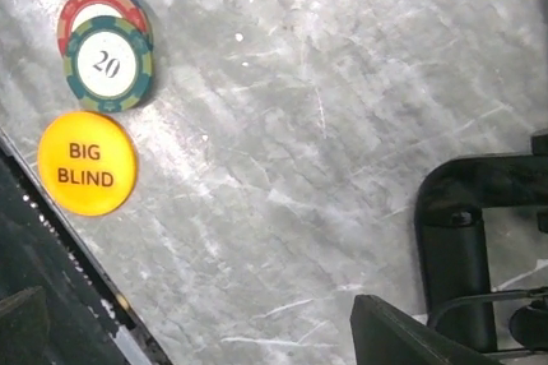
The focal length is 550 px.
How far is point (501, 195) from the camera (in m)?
0.193
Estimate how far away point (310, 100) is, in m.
0.232
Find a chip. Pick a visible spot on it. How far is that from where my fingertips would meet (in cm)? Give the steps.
Where the fingertips would meet: pixel (196, 303), depth ≈ 14.9 cm
Chip: pixel (107, 51), depth ≈ 23.2 cm
Ahead = object depth − fingertip depth = 23.2 − 14.9 = 8.3 cm
Right of the fingertips ≈ -4.0 cm
Down from the fingertips ≈ -9.5 cm
Total distance = √(ahead² + right² + down²) = √(8.3² + (-4.0)² + (-9.5)²) = 13.2 cm
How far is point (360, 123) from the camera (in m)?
0.230
